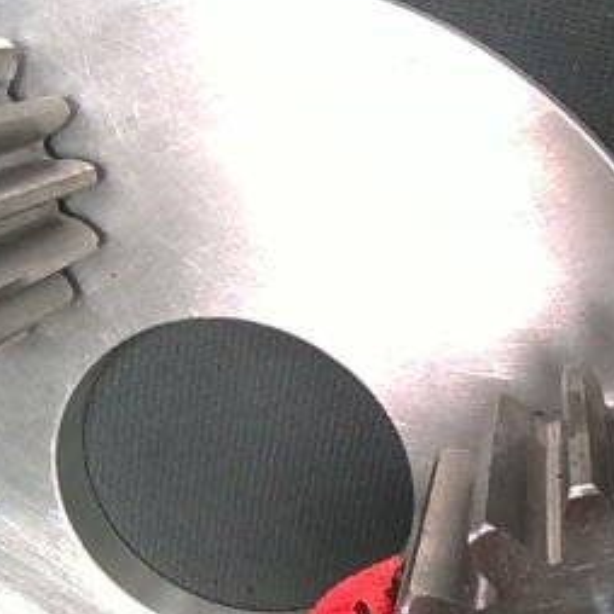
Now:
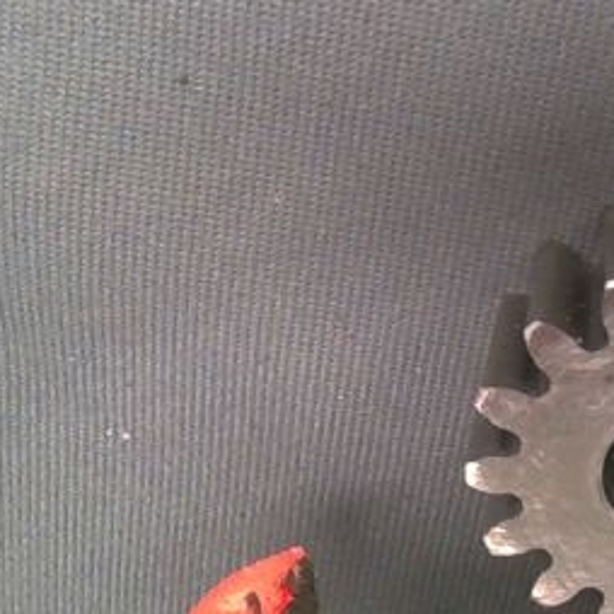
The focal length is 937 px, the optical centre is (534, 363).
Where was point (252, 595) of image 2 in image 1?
on the gripper
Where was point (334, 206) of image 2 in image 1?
out of view
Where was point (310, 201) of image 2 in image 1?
out of view
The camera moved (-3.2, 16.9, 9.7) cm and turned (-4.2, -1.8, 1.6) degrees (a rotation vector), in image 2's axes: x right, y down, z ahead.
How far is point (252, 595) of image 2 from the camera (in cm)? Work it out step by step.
Match in image 1: it moves with the camera, so can't triangulate
Depth by eye ≈ 8.7 cm
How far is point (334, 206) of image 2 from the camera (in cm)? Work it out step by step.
Match in image 1: out of view, so can't triangulate
Depth by eye ≈ 10.8 cm
